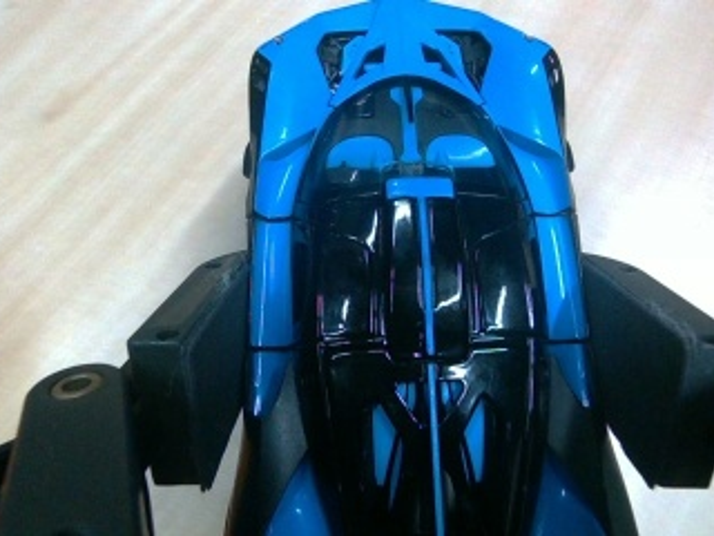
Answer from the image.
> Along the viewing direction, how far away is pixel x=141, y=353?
0.064 metres
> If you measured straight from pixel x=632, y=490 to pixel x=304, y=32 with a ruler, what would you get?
0.153 metres
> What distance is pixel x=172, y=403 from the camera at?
0.065 metres
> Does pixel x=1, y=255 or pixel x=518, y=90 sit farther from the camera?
pixel x=1, y=255
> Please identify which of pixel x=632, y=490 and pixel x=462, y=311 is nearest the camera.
pixel x=462, y=311
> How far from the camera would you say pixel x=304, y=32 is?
0.098 metres
